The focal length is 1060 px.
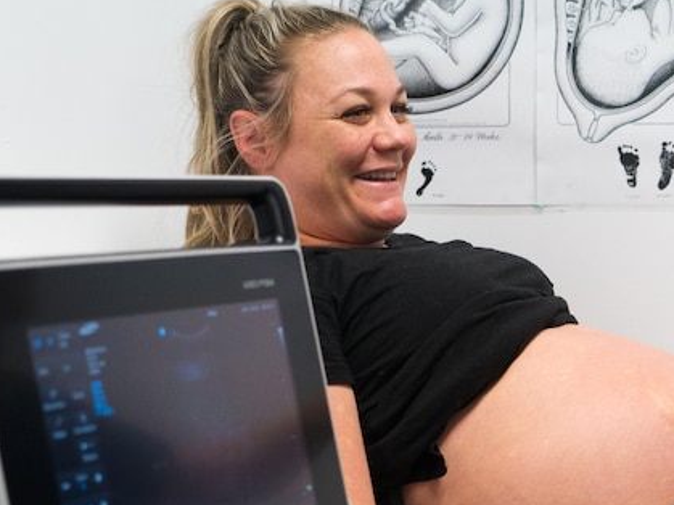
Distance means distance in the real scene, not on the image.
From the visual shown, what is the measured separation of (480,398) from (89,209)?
0.69 meters

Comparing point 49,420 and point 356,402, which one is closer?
point 49,420

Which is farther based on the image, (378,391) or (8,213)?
(8,213)

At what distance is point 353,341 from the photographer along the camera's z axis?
1267 millimetres

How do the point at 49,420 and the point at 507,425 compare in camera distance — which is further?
the point at 507,425

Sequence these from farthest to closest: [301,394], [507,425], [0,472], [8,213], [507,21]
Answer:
1. [507,21]
2. [8,213]
3. [507,425]
4. [301,394]
5. [0,472]

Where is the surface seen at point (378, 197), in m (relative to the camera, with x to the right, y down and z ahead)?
(0.06, -0.07, 1.43)

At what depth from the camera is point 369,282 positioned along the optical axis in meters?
1.32

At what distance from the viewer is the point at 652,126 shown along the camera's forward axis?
64.5 inches

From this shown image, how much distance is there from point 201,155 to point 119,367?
95 centimetres

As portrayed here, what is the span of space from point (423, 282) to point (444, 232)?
0.49 metres

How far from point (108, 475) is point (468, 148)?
1.25 metres

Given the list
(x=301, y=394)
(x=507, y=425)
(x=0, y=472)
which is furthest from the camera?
(x=507, y=425)

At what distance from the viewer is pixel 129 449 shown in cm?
60

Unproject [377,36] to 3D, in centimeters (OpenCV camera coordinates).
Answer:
(7, -36, 181)

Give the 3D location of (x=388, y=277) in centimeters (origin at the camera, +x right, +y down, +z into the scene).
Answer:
(6, 3, 132)

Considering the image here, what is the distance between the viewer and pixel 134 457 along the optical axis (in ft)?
1.97

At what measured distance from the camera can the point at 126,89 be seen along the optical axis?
5.49ft

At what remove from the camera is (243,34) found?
1.54 metres

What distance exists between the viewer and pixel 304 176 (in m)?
1.43

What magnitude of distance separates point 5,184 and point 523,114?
1236 mm

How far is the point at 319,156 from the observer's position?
1.42 m

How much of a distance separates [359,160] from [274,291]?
735 millimetres
